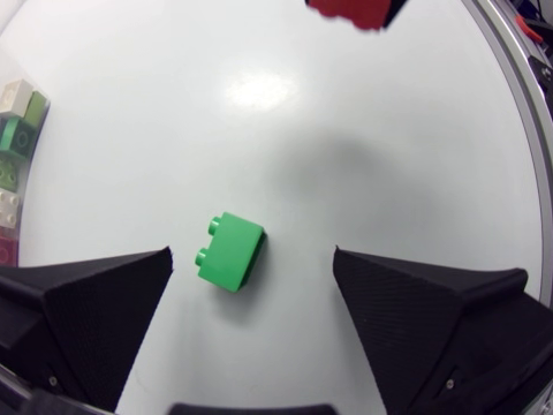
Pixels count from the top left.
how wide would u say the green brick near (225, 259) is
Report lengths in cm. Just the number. 2.1
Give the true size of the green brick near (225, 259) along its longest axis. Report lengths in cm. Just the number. 3.1
